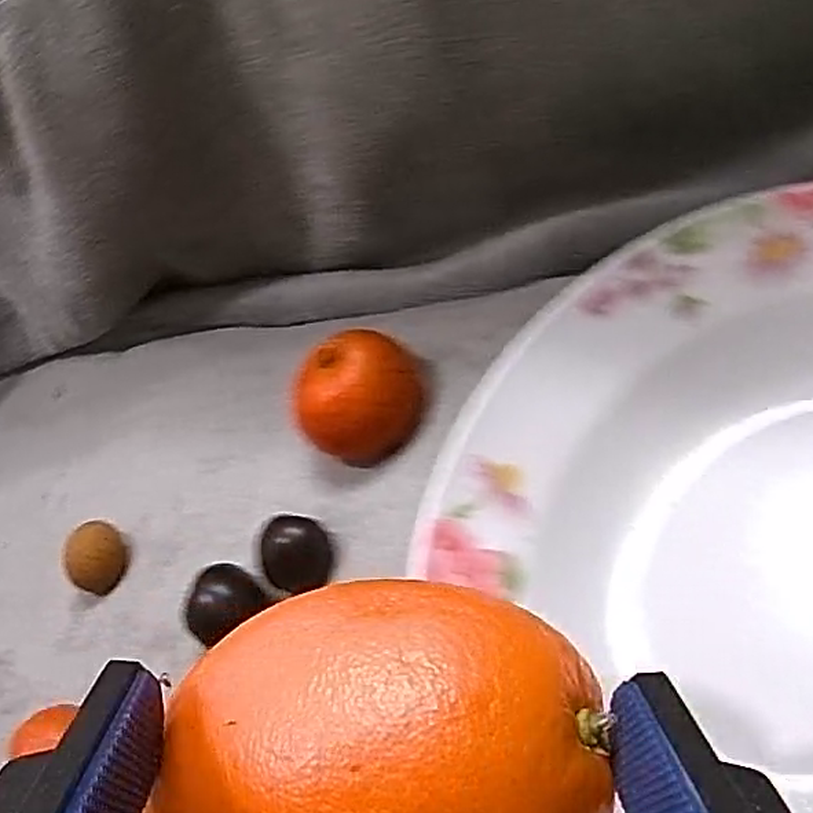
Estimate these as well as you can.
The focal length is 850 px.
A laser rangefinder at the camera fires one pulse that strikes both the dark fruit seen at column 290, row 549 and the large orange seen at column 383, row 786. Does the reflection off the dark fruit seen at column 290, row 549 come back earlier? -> no
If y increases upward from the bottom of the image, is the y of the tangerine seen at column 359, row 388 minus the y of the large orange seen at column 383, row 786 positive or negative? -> positive
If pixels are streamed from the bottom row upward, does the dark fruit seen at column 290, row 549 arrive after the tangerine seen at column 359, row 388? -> no
